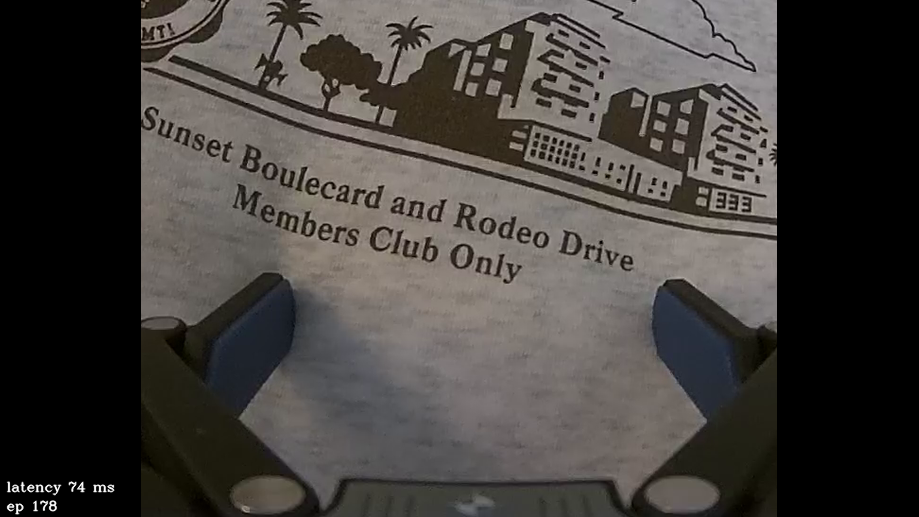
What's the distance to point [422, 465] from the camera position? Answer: 148 millimeters
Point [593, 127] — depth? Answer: 164 millimeters
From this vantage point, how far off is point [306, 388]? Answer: 147 millimeters
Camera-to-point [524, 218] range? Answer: 160 millimeters
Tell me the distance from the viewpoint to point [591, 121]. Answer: 164 millimeters
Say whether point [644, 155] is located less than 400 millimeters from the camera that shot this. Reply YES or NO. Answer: YES
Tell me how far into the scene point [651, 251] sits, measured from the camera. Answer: 163 millimeters
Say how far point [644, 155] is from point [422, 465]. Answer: 89 millimeters
